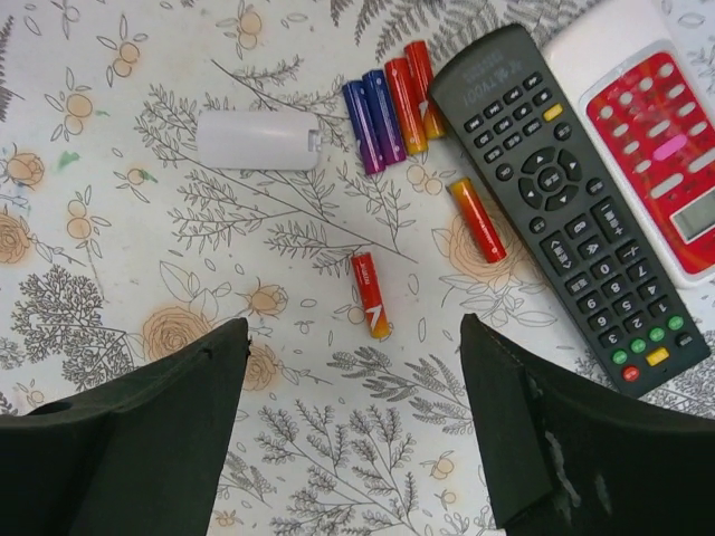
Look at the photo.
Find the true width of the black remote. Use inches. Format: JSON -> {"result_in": 1.8}
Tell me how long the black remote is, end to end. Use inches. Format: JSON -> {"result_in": 7.2}
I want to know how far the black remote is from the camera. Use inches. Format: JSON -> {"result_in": 7.2}
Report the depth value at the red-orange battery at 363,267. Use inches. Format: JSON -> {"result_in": 8.4}
